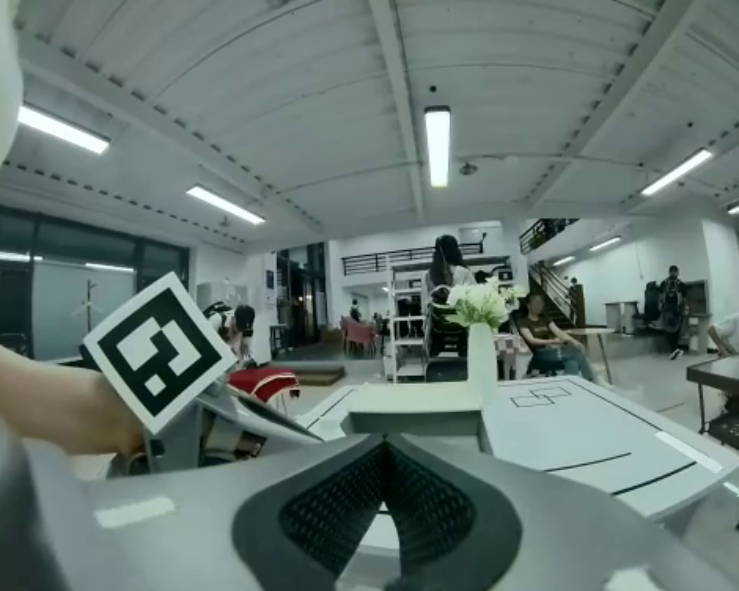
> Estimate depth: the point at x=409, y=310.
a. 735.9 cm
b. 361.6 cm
b
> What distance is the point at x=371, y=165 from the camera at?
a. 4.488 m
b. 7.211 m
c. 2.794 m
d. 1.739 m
c
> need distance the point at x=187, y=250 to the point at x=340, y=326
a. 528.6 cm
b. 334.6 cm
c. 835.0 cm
b
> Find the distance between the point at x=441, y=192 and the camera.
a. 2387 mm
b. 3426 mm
b
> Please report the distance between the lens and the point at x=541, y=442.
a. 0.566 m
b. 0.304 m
b
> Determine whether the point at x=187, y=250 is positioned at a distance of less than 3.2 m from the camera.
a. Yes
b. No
b
